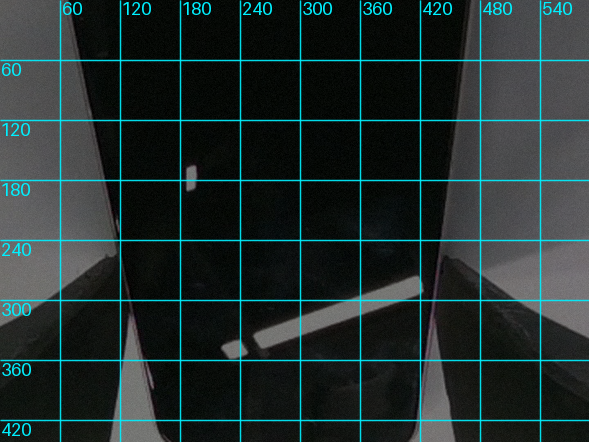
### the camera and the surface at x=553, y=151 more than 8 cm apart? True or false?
True

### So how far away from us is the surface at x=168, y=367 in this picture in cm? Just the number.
16

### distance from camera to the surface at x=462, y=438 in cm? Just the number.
13

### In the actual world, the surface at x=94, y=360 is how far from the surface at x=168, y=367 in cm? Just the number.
4

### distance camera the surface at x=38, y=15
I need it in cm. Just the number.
12

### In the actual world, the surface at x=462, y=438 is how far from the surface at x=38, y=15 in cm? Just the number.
12

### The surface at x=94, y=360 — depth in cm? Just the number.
12

